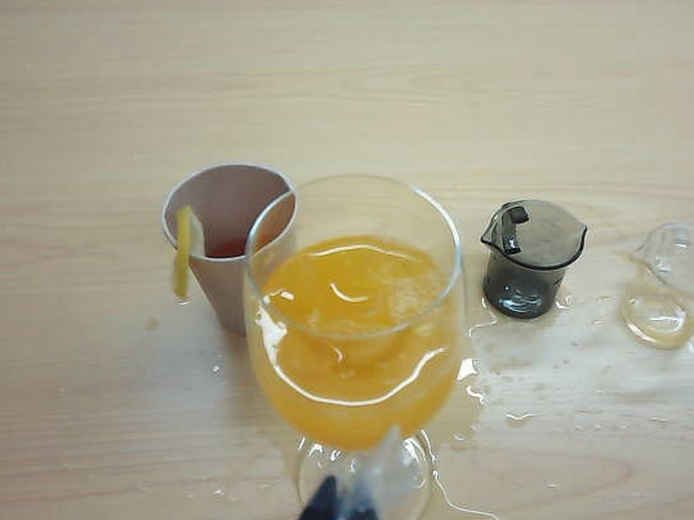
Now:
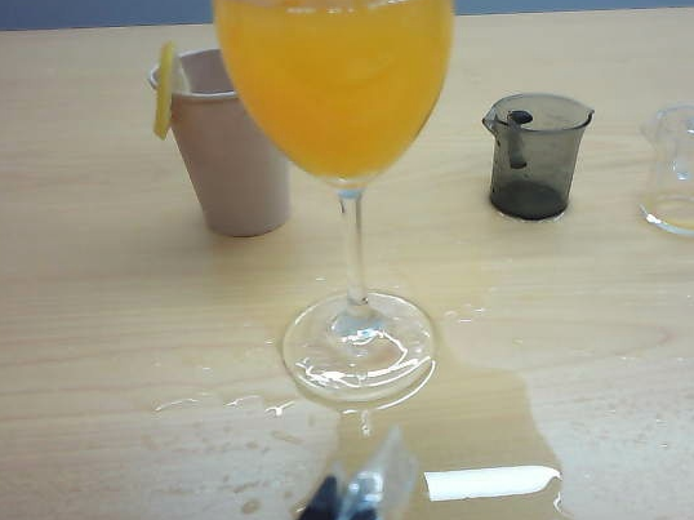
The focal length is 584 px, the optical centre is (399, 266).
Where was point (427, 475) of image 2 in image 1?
out of view
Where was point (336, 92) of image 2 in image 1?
[362, 432]
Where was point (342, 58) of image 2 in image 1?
[370, 420]
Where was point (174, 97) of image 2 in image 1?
[192, 258]
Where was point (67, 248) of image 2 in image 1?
[88, 349]
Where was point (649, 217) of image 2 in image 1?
[627, 322]
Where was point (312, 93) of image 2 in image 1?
[342, 432]
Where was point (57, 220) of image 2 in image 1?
[72, 309]
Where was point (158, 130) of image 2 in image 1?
[177, 291]
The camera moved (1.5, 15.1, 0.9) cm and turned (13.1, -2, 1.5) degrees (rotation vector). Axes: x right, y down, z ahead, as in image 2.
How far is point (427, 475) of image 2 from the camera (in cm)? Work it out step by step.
Match in image 1: out of view, so can't triangulate
Depth ≈ 22.7 cm
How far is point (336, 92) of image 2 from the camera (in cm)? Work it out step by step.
Match in image 1: (362, 432)
Lens distortion: small
Without the rotation = (362, 432) rotated by (-13.1, 2, -1.5) degrees = (387, 590)
Shift in y = 590 - 92 = 498 px
Pixels from centre = 590 - 266 = 324 px
Depth = (focal length × move down - pixels from centre × move ahead) / shift = (584 × 15.1 - 324 × 0.9) / 498 = (8818.4 - 291.6) / 498 = 8526.8 / 498 = 17.1 cm
